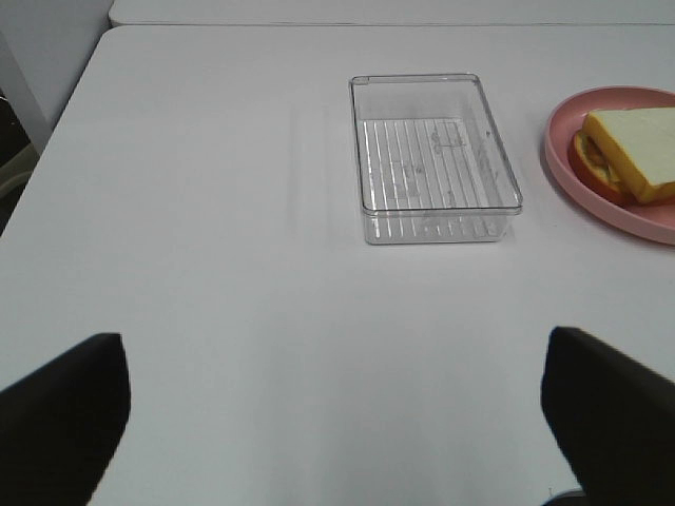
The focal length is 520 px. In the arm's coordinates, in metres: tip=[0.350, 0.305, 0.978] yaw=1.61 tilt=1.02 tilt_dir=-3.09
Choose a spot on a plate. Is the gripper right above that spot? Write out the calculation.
Plate: pixel (650, 221)
Spot straight below the gripper: below the picture
Error right in the picture ≈ 0.267 m
Error up in the picture ≈ 0.228 m
Picture right, in the arm's axes = (cos(yaw), sin(yaw)) = (cos(1.61), sin(1.61)) = (-0.039, 0.999)
Picture up, in the arm's axes = (-sin(yaw), cos(yaw)) = (-0.999, -0.039)
Move = error right × picture right + error up × picture up = 0.267 × (-0.039, 0.999) + 0.228 × (-0.999, -0.039) = (-0.238, 0.258) m
New position = tip + move = (0.350, 0.305) + (-0.238, 0.258) = (0.112, 0.563) m
Length of the move = √((-0.238)² + 0.258²) = 0.351 m
Lined up (within 0.02 m)? 0.351 ≥ 0.02, so no
